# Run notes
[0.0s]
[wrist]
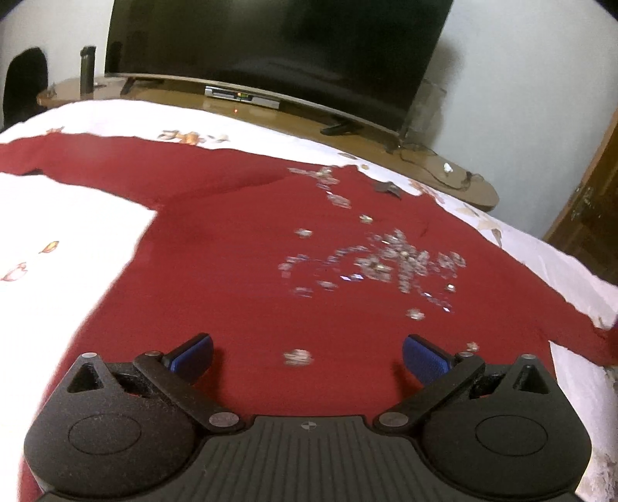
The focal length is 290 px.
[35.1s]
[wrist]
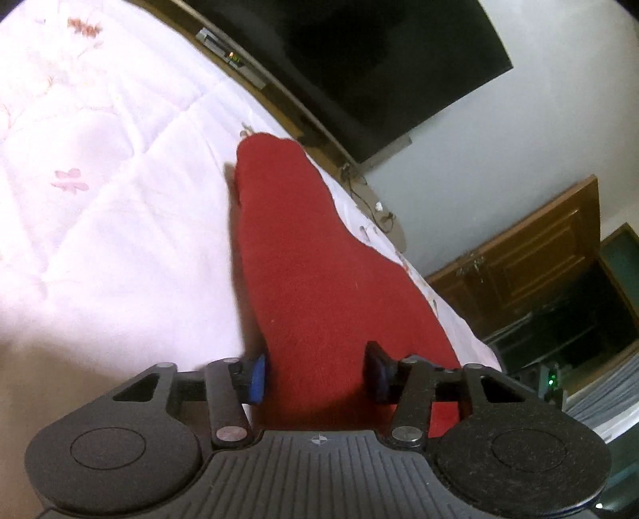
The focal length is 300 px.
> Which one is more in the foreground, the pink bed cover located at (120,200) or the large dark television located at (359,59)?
pink bed cover
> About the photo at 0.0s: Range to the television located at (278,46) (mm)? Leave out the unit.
694
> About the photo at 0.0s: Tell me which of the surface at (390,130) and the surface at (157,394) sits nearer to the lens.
surface at (157,394)
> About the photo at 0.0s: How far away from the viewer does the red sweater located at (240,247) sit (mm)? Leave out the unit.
235
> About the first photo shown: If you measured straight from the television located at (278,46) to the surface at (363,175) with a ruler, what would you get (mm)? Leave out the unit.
630
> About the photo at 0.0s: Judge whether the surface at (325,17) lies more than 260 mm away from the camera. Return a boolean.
True
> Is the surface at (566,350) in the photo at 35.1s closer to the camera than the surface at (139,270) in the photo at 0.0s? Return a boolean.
False
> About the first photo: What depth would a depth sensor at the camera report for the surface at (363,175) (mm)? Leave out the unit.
410
